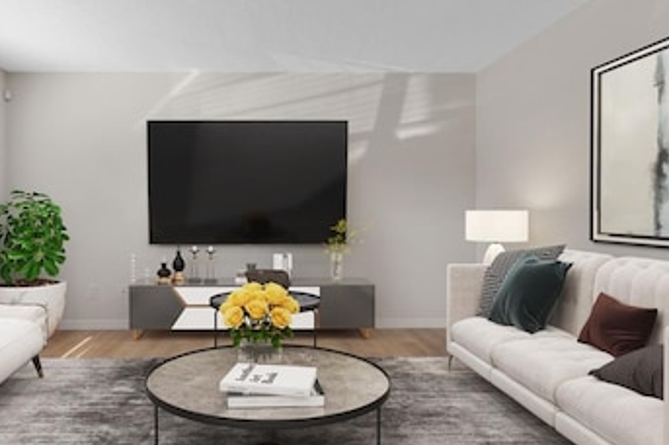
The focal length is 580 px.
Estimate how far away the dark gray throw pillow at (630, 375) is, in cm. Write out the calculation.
Edge pixels: (589, 372), (663, 372)
True span ≈ 30.4 cm
Span in the image = 663 - 589 = 74 px
Distance from the camera = focal length × true span / span in the image = 580 × 30.4 / 74 = 238.3 cm
